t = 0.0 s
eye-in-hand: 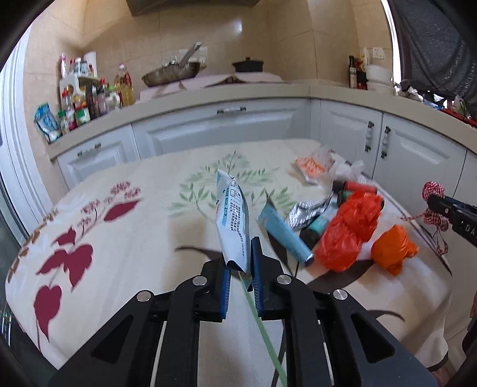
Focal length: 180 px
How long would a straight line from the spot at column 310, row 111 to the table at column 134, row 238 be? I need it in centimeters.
Approx. 90.8 cm.
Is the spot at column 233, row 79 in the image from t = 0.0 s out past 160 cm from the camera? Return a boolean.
False
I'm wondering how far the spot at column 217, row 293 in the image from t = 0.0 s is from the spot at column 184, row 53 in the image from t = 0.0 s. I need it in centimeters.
Approx. 123.7 cm.
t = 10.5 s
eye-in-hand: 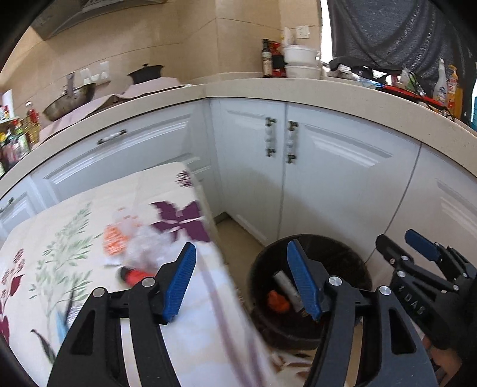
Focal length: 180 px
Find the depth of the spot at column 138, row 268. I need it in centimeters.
Approx. 16.3 cm.
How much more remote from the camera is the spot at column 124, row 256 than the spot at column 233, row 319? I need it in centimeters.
Approx. 5.3 cm.
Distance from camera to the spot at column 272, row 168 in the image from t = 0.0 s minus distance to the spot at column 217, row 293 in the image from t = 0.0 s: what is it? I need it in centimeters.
Approx. 27.2 cm.
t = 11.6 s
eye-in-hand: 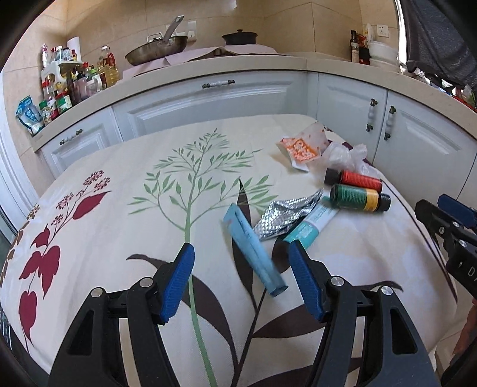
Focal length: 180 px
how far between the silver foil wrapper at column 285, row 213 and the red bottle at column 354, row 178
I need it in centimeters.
Approx. 9.6 cm.
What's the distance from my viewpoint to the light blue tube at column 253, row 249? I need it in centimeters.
Approx. 13.2 cm.
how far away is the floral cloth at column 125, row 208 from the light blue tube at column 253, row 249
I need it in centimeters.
Approx. 17.6 cm.
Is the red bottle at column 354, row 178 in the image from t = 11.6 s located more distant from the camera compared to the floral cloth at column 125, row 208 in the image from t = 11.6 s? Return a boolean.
False
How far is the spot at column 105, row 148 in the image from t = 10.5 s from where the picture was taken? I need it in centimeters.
Approx. 51.1 cm.
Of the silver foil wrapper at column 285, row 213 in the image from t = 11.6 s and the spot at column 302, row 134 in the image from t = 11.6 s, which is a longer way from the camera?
The spot at column 302, row 134 in the image from t = 11.6 s.
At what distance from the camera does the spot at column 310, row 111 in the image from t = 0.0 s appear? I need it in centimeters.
Approx. 79.4 cm.
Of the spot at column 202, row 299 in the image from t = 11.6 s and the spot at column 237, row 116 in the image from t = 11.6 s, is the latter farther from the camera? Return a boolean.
True
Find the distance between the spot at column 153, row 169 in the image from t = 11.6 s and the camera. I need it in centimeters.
Approx. 26.8 cm.
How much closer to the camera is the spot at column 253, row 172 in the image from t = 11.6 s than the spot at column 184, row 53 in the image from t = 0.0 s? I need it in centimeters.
57.4 cm.
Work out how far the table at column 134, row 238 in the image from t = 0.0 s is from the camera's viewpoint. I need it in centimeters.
Approx. 20.7 cm.
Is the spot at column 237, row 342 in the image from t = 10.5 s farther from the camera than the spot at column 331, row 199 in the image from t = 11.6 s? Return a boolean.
False
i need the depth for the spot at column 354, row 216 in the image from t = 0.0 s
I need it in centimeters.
Approx. 15.2 cm.
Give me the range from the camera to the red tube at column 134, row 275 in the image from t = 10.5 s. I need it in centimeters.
Approx. 15.2 cm.
